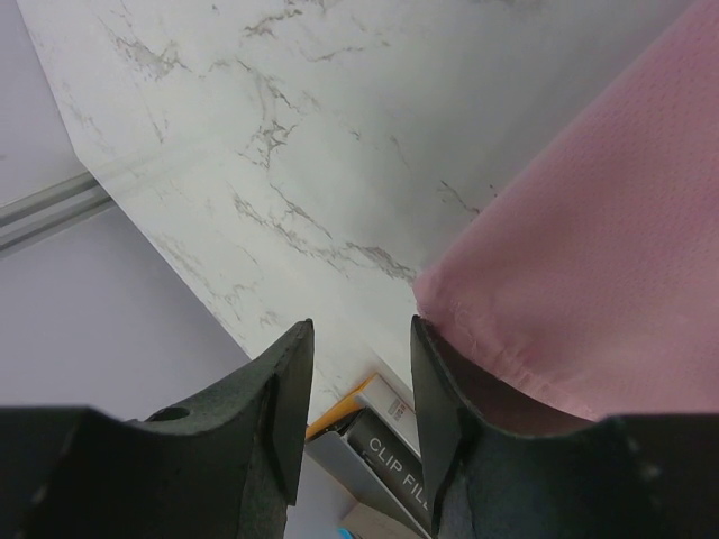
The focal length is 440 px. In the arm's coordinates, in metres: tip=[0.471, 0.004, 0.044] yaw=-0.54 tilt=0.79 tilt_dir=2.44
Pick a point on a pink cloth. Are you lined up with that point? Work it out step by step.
Pink cloth: at (578, 289)
Spot straight below the gripper: (410, 287)
Offset right in the image ≈ 0.052 m
Offset up in the image ≈ 0.038 m
Image right, in the arm's axes = (cos(yaw), sin(yaw)) = (cos(-0.54), sin(-0.54)) = (0.858, -0.514)
Image up, in the arm's axes = (-sin(yaw), cos(yaw)) = (0.514, 0.858)
Move = offset right × image right + offset up × image up = 0.052 × (0.858, -0.514) + 0.038 × (0.514, 0.858) = (0.064, 0.006) m
New position = tip + move = (0.471, 0.004) + (0.064, 0.006) = (0.535, 0.010) m
Distance to move = √(0.064² + 0.006²) = 0.064 m
Lined up (within 0.02 m)? 0.064 ≥ 0.02, so no
